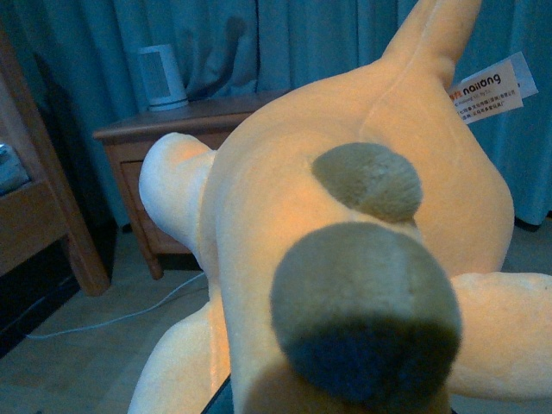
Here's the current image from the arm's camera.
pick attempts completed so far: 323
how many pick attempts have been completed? 323 pick attempts have been completed so far.
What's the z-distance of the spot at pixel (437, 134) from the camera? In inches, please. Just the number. 5.0
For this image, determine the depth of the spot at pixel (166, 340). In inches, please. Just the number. 4.9
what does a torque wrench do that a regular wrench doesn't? it lets you tighten a bolt to a specific torque so you don't over- or under-tighten it.
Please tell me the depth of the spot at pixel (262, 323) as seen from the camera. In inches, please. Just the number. 2.5
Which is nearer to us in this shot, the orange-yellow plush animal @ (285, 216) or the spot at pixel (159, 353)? orange-yellow plush animal @ (285, 216)
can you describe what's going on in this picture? a big yellowish plush toy fills most of the view, with two dark greenish rounded patches facing the camera. behind it there's a brown wooden cabinet with a pale bluish object on top, and teal curtains hang across the back. a thin light cable runs along the floor on the left.
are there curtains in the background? yes, there are
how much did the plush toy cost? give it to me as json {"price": null, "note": "can't tell the price from the photo"}
